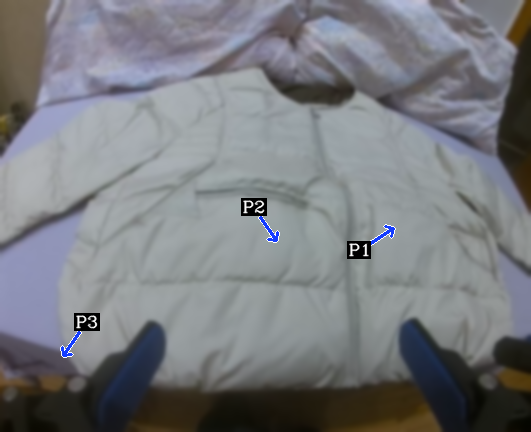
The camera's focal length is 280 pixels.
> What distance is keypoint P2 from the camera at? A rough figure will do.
0.27 m
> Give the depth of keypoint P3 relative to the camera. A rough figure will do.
0.22 m
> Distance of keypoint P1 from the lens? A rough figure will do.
0.30 m
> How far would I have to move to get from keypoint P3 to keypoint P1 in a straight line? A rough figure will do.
0.40 m
